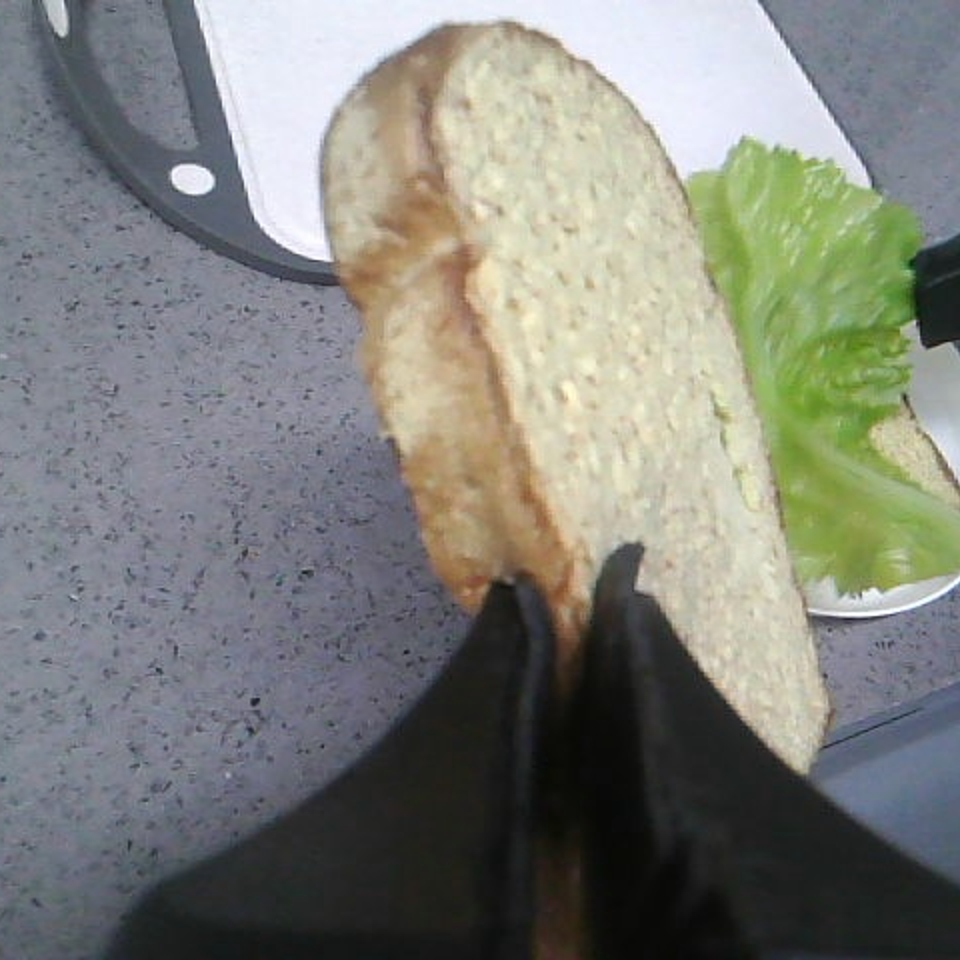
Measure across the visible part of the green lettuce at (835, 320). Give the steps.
True size ≈ 15.1 cm
Opposite edges: (787, 151), (911, 581)
Apparent size = √((911 - 787)² + (581 - 151)²) = 448 px
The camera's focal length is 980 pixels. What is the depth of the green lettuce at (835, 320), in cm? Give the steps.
Distance = focal length · true size / apparent size = 980 · 15.1 / 448 = 33.0 cm
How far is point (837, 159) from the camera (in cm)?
49.5
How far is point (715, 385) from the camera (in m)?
0.173
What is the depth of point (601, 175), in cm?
15.0
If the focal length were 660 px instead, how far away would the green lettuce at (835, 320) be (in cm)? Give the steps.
Distance = focal length · true size / apparent size = 660 · 15.1 / 448 = 22.2 cm
